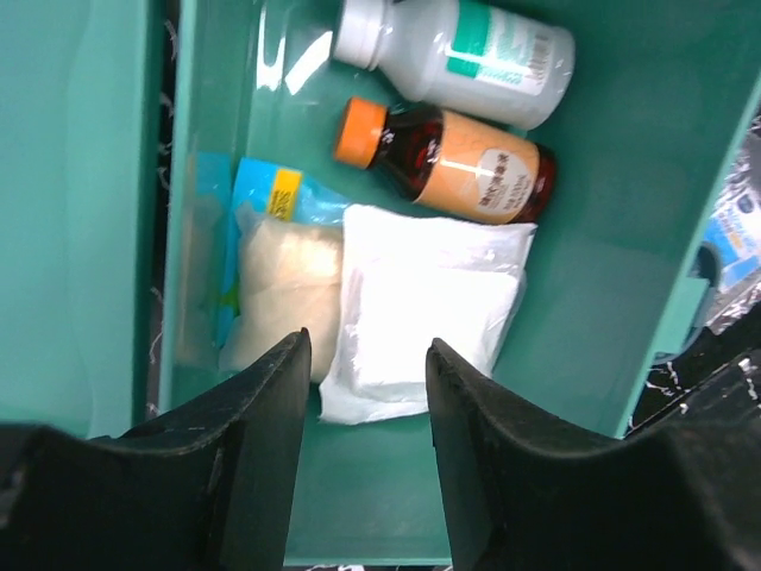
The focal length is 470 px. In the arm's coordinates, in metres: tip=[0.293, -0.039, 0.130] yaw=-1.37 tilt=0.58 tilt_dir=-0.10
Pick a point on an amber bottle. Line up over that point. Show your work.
Amber bottle: at (453, 163)
Going straight down, the gripper lands at: (344, 293)
Offset right in the picture: about 0.050 m
Offset up in the picture: about 0.053 m
Picture right, in the arm's axes = (cos(yaw), sin(yaw)) = (cos(-1.37), sin(-1.37)) = (0.199, -0.980)
Picture up, in the arm's axes = (-sin(yaw), cos(yaw)) = (0.980, 0.199)
Move = offset right * picture right + offset up * picture up = 0.050 * (0.199, -0.980) + 0.053 * (0.980, 0.199) = (0.062, -0.038) m
Goal = tip + move = (0.293, -0.039) + (0.062, -0.038) = (0.355, -0.077) m
Length of the move = sqrt(0.062^2 + (-0.038)^2) = 0.073 m
Already lined up (within 0.02 m)? 0.073 >= 0.02, so no
